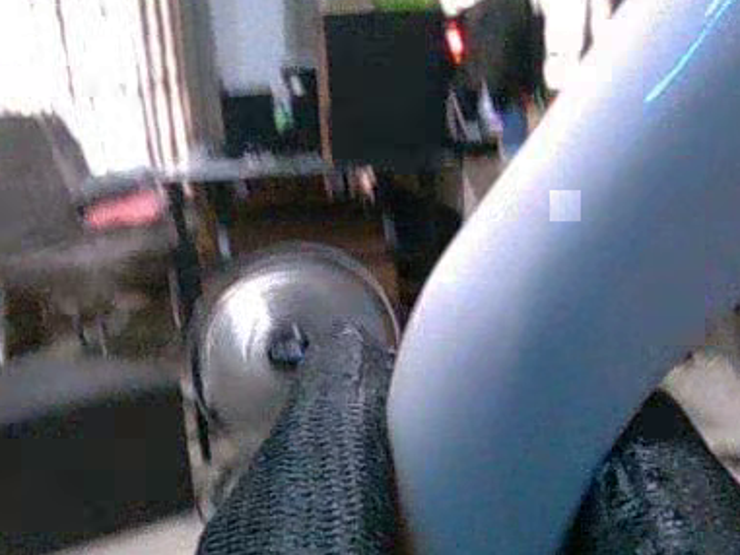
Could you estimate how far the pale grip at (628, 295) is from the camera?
around 6.4 centimetres

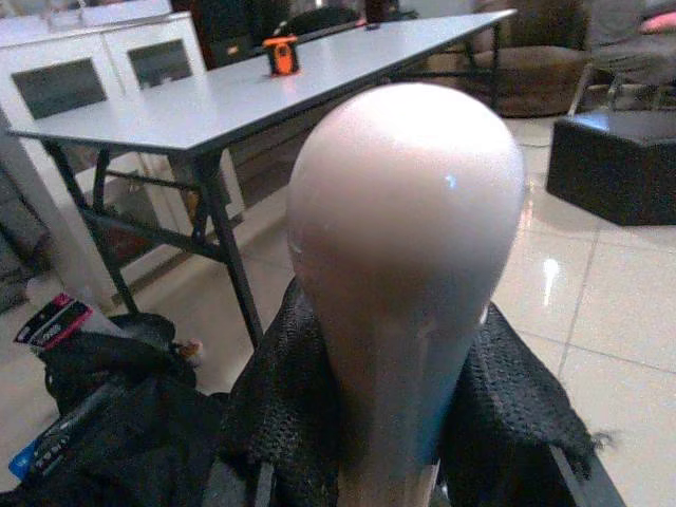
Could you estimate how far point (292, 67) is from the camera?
around 106.1 centimetres

